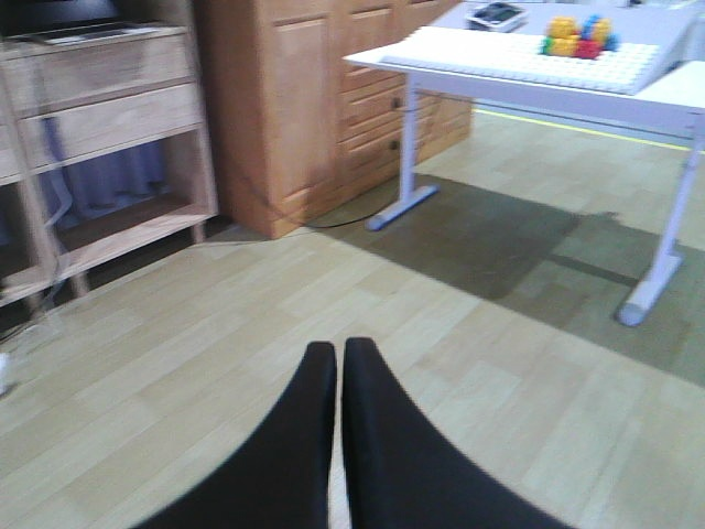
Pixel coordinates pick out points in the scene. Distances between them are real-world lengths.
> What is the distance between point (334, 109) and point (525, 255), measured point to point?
Approx. 2.9 feet.
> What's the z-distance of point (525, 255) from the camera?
Approx. 6.3 feet.
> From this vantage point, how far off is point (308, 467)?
Approx. 0.2 feet.
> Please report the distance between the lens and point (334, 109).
Approx. 6.8 feet.
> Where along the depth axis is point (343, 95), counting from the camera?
Approx. 6.9 feet.
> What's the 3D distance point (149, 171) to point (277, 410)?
Approx. 7.4 feet.
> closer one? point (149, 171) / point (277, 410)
Point (277, 410).
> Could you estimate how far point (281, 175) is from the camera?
Approx. 6.5 feet.
